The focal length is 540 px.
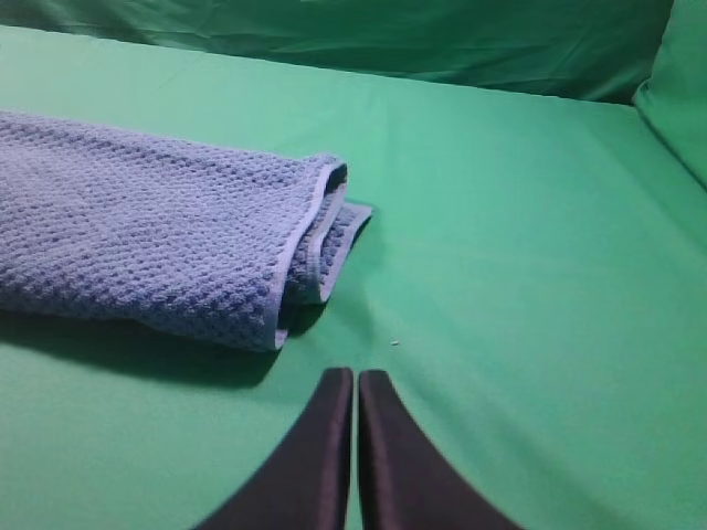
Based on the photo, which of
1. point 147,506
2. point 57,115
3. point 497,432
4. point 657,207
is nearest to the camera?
point 147,506

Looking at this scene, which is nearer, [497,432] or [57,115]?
[497,432]

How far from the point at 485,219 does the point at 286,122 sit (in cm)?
23.3

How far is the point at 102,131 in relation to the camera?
0.425 metres

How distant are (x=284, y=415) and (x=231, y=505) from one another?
0.205 m

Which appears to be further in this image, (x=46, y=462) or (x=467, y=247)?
(x=467, y=247)

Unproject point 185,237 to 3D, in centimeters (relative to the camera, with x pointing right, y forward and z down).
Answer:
(-10.1, 32.7, -0.8)

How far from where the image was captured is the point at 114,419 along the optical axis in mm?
262

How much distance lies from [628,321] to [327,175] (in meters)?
0.215

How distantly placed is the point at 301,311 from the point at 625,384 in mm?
185

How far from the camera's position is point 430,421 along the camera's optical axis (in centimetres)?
27.1

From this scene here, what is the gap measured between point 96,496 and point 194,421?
0.050 meters

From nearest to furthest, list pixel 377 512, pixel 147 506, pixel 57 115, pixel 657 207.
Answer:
pixel 377 512 → pixel 147 506 → pixel 657 207 → pixel 57 115

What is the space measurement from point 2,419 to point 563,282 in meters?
0.329

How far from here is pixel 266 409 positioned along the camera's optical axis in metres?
0.271

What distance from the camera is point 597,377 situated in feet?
0.985

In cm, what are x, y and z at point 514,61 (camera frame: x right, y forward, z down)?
(18.5, 63.1, -21.9)

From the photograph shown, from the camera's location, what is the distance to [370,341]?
1.021 ft

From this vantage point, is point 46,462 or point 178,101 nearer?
point 46,462

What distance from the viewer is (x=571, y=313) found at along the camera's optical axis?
13.42 inches

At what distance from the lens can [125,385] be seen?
0.910ft

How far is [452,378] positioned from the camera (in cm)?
29.3

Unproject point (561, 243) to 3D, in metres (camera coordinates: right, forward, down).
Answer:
(0.153, 0.402, -0.006)
